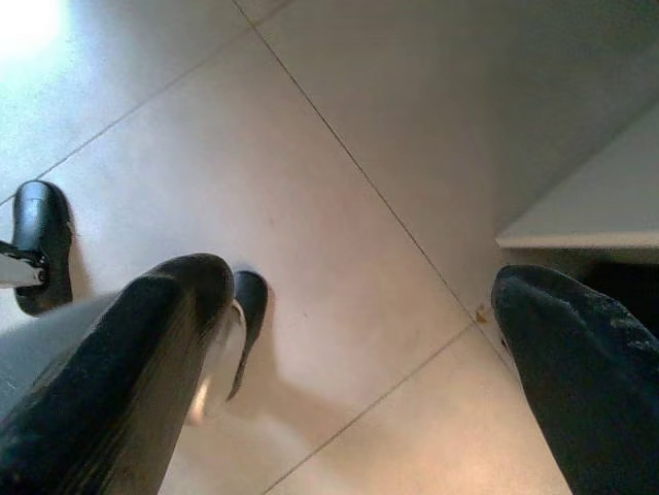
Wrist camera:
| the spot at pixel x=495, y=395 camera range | 64.8 cm. |
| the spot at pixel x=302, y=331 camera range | 63.0 cm. |
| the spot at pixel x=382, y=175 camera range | 63.2 cm. |
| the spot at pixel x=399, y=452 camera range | 64.0 cm. |
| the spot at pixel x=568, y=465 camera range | 7.4 cm. |
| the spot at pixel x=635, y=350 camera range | 6.1 cm. |
